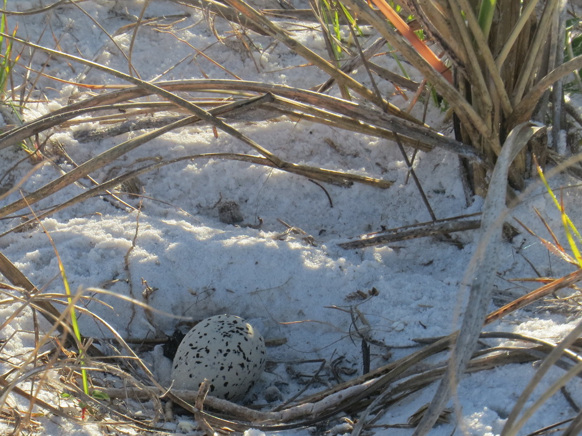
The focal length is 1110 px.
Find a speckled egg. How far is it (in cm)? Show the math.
Pixel: (220, 356)
Edge pixels: (173, 370), (262, 344)
Size in the image = sqrt((262 - 173)**2 + (370 - 344)**2) = 93 px
Physical size ~ 4.7 cm
Distance = focal length * physical size / size in the image = 1110 * 4.7 / 93 = 56.1 cm
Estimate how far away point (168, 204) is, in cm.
65.5
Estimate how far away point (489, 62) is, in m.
0.508
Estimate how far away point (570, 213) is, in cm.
56.2
